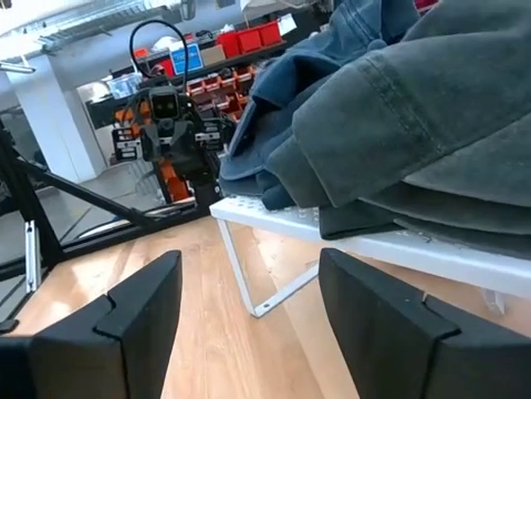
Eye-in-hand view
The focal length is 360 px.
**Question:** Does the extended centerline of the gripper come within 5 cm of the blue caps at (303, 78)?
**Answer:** no

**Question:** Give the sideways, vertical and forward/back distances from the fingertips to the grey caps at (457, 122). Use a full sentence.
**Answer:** For the tool tip to get to the grey caps at (457, 122), move it 9.8 cm right, 3.4 cm up and 6.5 cm forward.

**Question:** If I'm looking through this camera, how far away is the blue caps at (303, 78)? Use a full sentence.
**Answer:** The distance between the lens and the blue caps at (303, 78) is 28.3 cm.

